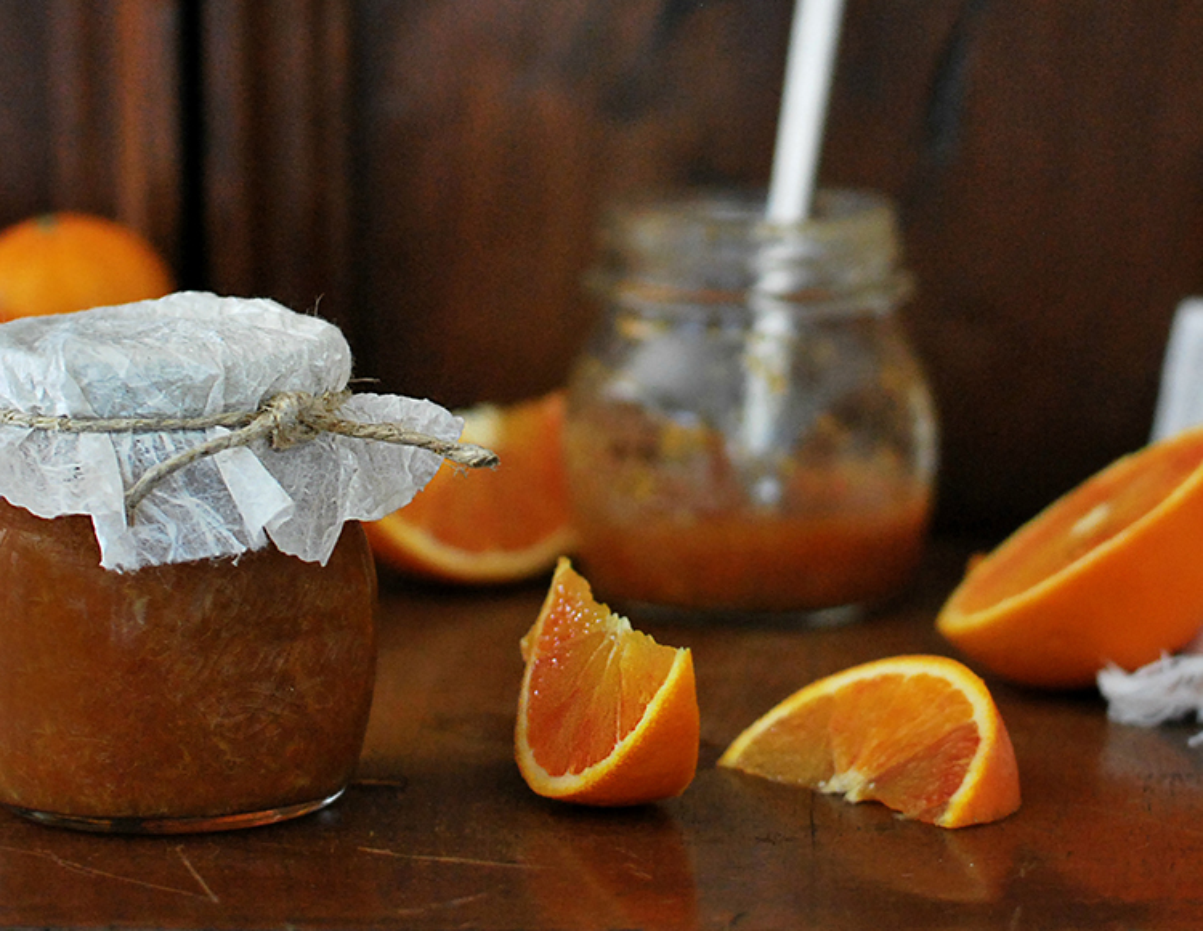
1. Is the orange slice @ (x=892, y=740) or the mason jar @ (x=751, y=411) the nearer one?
orange slice
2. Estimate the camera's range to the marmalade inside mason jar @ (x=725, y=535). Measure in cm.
54.3
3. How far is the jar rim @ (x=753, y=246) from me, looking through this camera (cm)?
54.7
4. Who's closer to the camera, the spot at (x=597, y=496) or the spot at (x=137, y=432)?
spot at (x=137, y=432)
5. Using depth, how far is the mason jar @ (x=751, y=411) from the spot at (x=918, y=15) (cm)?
13.0
